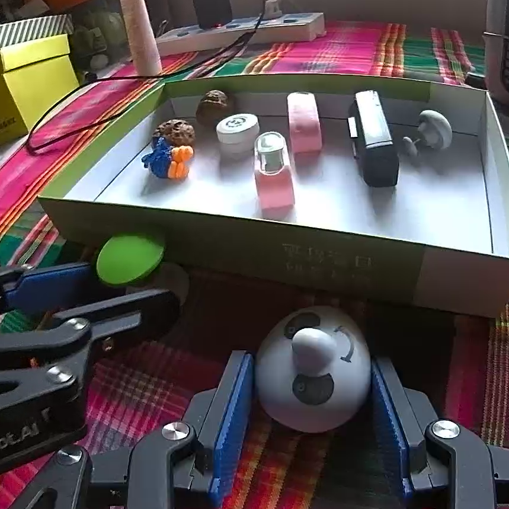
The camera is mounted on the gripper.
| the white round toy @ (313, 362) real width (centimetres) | 4 |
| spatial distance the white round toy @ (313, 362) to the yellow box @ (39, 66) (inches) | 21 |
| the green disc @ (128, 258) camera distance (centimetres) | 14 |
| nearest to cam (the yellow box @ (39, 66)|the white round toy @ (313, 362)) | white round toy |
